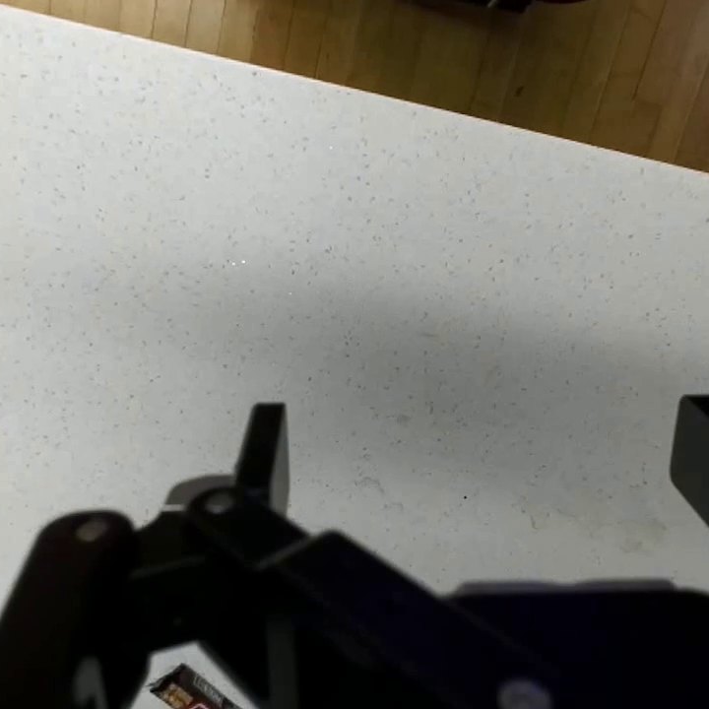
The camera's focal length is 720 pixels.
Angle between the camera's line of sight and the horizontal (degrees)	70
